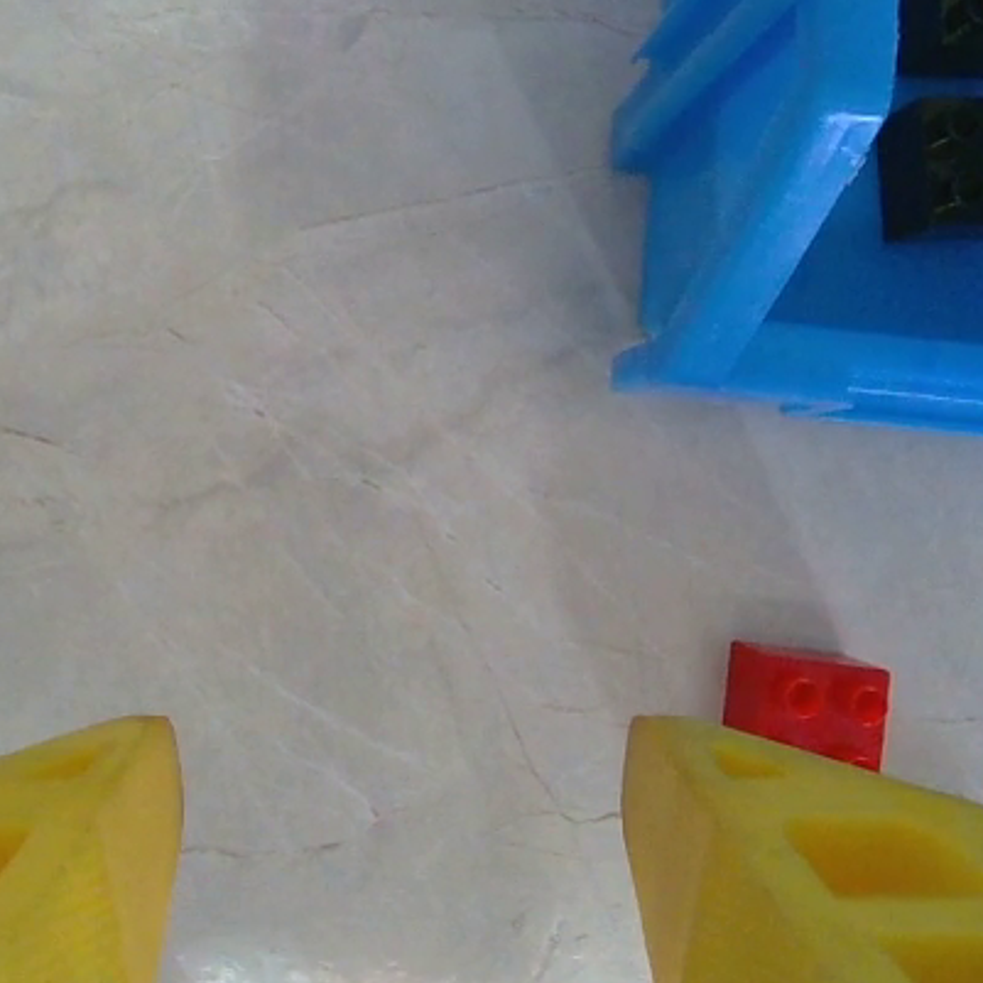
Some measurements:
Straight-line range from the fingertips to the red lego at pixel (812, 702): 16.5cm.
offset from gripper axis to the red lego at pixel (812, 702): 9.7cm right, 8.7cm down.
